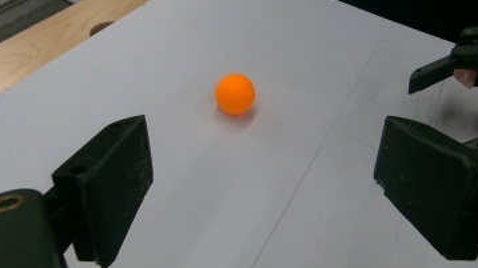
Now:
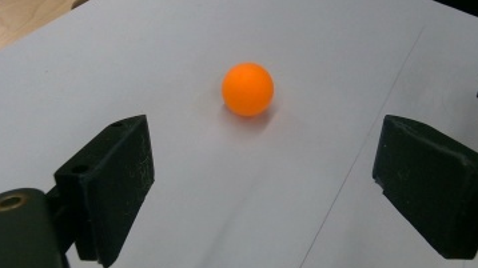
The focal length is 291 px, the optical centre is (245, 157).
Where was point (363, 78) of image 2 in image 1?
[329, 83]
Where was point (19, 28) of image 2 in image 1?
[48, 52]
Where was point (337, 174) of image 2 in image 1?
[306, 156]
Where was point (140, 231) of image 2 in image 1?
[157, 200]
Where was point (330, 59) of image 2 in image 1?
[302, 69]
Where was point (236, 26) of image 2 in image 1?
[226, 44]
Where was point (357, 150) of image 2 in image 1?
[322, 138]
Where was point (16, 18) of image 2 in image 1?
[45, 43]
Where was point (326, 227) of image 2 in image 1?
[297, 194]
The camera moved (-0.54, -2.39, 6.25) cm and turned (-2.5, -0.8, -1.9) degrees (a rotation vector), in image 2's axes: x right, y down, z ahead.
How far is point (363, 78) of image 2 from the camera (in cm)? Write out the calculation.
In image 1: (329, 83)
Lens distortion: small
With the camera's turn undone = (329, 83) rotated by (2.5, 0.8, 1.9) degrees = (337, 72)
Disparity in x = 337 - 363 = -26 px
Pixels from centre = 337 - 245 = 92 px
Depth = (focal length * move right - pixels from centre * move ahead) / disparity = (291 * (-0.54) - 92 * 6.25) / (-26) = (-157.14 - 575) / (-26) = -732.14 / (-26) = 28.2 cm
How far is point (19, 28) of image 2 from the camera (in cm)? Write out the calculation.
In image 1: (48, 52)
Lens distortion: small
With the camera's turn undone = (48, 52) rotated by (2.5, 0.8, 1.9) degrees = (54, 32)
Disparity in x = 54 - 19 = 35 px
Pixels from centre = 54 - 245 = -191 px
Depth = (focal length * move right - pixels from centre * move ahead) / disparity = (291 * (-0.54) - (-191) * 6.25) / 35 = (-157.14 - (-1193.75)) / 35 = 1036.61 / 35 = 29.6 cm
